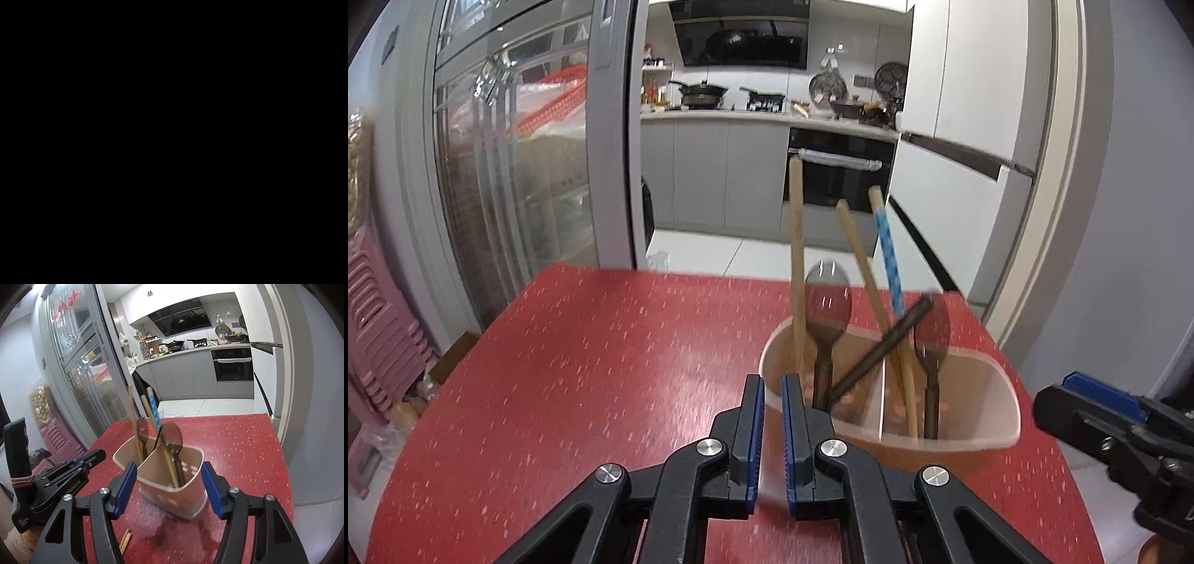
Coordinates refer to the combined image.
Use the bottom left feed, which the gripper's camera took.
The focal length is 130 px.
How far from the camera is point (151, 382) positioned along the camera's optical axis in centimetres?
217.3

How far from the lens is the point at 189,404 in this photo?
1899mm

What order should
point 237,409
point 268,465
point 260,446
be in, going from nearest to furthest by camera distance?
point 268,465 < point 260,446 < point 237,409

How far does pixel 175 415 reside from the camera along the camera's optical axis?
174.5 cm

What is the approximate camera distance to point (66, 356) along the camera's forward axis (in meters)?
0.614

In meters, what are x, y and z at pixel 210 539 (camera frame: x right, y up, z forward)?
(0.072, -0.188, 0.165)

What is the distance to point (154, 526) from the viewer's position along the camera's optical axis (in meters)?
0.213

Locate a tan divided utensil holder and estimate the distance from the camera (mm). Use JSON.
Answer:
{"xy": [163, 478], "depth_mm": 238}

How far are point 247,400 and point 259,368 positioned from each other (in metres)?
1.068

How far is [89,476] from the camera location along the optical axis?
1.267 feet

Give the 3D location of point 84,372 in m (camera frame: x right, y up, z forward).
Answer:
(-0.520, 0.366, 0.641)

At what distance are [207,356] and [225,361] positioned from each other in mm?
246

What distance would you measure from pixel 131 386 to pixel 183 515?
26.7 cm

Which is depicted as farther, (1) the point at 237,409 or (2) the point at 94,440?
(1) the point at 237,409

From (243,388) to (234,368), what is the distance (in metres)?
0.300

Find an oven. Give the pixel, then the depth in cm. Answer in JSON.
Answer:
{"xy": [232, 363], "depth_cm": 138.8}

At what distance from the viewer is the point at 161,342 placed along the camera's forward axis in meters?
2.047

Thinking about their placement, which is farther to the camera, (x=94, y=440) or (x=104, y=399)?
(x=94, y=440)

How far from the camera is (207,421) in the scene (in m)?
0.465
